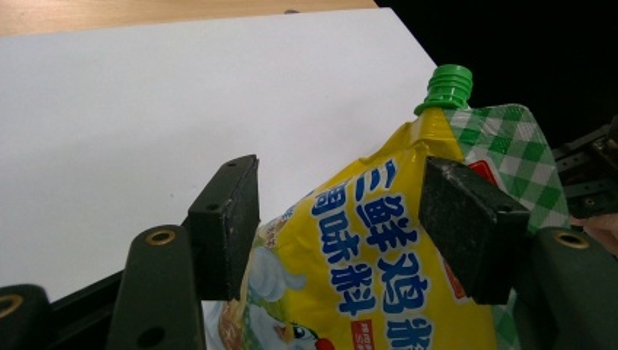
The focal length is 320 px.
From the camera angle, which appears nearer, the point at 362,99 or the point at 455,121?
the point at 455,121

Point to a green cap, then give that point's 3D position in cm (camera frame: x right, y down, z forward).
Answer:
(446, 86), at (5.3, -3.4, 12.2)

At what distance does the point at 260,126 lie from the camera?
1.008 ft

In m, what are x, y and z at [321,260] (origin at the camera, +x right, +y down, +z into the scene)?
(0.006, 0.039, 0.147)

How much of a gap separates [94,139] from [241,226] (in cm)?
19.5

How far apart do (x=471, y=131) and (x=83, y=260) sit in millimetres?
219

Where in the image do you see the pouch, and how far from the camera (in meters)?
[365, 263], 0.136 meters

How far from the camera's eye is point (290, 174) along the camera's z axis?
30.0 cm

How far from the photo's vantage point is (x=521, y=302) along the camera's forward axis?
6.5 centimetres

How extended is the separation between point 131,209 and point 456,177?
210 mm

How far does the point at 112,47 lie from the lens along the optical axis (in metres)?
0.264

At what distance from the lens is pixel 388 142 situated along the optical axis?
147mm

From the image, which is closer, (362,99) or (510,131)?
(510,131)

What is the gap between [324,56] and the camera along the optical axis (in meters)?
0.413

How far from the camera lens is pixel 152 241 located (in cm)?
6.9

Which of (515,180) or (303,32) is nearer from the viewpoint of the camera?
(515,180)

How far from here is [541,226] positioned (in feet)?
0.256

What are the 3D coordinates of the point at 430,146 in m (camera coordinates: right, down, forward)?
(0.046, -0.011, 0.119)

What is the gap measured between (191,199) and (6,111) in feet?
0.419
